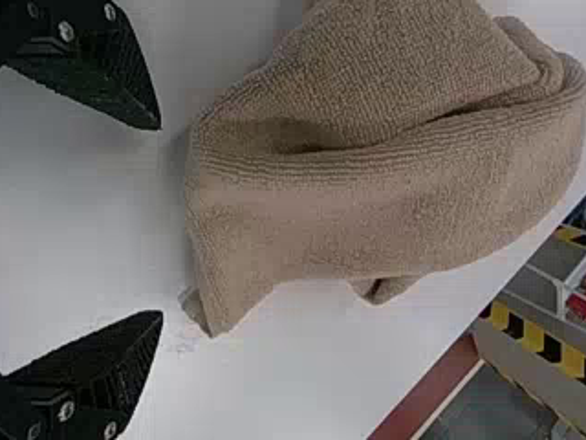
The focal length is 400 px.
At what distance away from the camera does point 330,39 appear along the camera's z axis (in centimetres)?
20.0

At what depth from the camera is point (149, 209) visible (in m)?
0.221

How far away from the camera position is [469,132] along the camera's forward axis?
0.190m

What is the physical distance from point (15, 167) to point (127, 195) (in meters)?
0.048

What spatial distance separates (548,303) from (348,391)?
198.3 cm

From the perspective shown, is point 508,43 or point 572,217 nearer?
point 508,43

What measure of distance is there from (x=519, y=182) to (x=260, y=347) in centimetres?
21.2

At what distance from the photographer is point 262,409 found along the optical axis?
33.5 centimetres

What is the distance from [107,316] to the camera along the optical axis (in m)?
0.231

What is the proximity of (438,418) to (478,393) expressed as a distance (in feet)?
1.627

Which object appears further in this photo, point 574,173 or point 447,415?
point 447,415

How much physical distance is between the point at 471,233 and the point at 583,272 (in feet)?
6.339

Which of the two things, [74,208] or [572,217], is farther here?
[572,217]

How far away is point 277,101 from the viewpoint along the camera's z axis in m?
0.202

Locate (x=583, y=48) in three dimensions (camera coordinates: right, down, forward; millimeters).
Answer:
(297, -175, 386)

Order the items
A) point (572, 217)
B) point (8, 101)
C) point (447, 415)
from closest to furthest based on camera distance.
point (8, 101)
point (572, 217)
point (447, 415)

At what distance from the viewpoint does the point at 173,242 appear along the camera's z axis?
0.236 meters

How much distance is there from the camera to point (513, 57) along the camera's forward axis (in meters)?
0.194

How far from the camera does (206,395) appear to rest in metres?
0.295

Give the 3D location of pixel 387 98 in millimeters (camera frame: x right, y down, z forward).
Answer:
(48, -62, 200)

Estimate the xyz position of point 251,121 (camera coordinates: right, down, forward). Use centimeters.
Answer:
(-2.1, -5.0, 20.5)

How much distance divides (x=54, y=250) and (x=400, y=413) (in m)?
2.569

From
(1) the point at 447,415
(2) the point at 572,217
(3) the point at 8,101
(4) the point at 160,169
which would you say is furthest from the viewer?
(1) the point at 447,415
